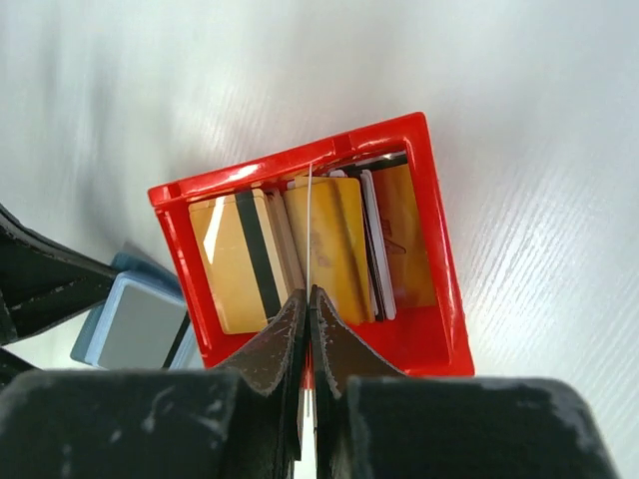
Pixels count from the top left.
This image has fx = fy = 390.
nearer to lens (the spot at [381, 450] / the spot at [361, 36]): the spot at [381, 450]
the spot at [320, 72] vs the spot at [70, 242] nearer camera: the spot at [320, 72]
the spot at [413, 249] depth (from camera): 21.8 cm
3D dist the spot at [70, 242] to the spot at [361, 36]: 28.3 cm
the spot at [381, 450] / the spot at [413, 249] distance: 19.4 cm
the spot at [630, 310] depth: 21.9 cm
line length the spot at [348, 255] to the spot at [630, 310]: 16.3 cm
